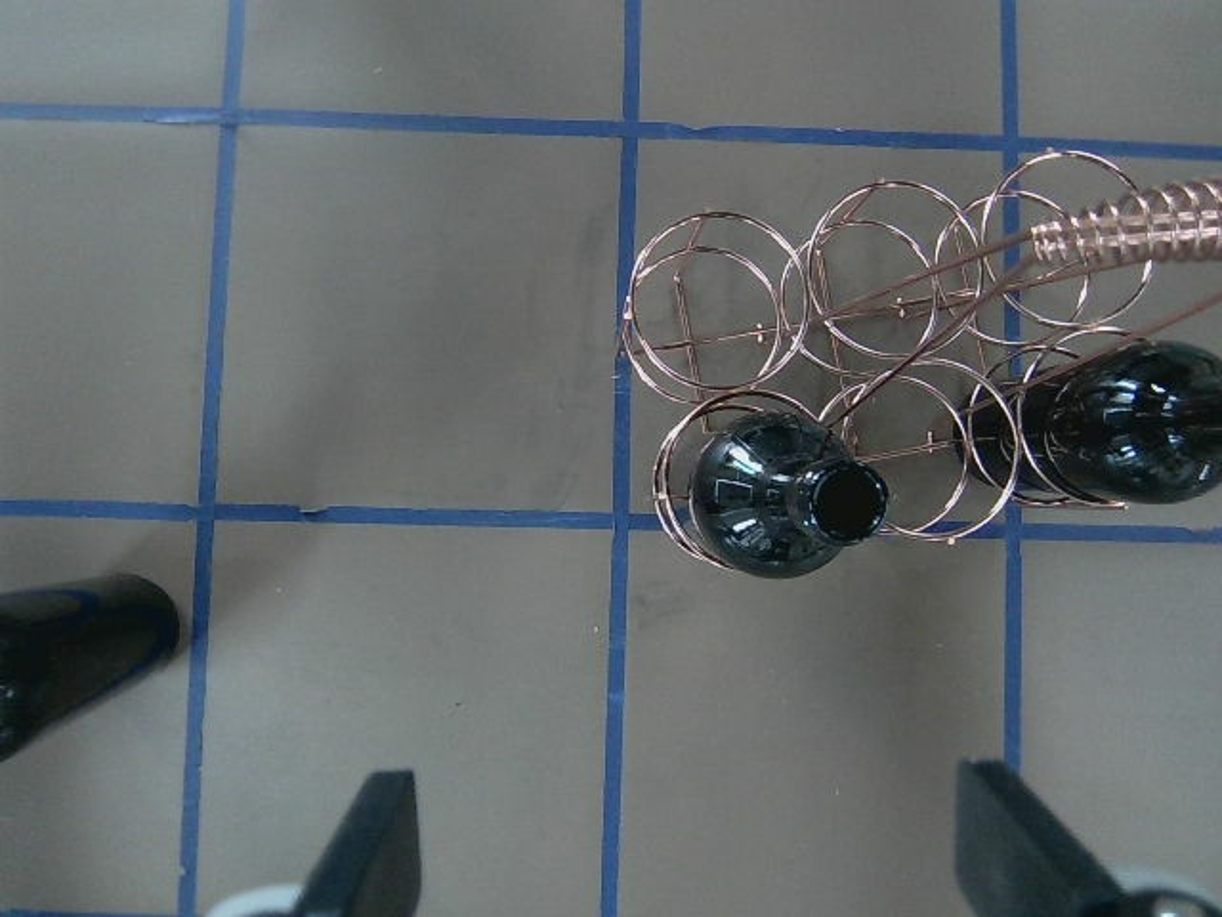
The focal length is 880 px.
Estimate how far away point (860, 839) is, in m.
0.521
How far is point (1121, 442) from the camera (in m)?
0.375
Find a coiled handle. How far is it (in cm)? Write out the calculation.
Pixel: (1173, 220)
Edge pixels: (1124, 195), (1129, 262)
Size in pixels = √((1129 - 1124)² + (262 - 195)²) = 67 px
Physical size ≈ 1.7 cm
Distance = focal length · physical size / size in pixels = 880 · 1.7 / 67 = 22.3 cm
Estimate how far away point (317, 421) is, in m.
0.525
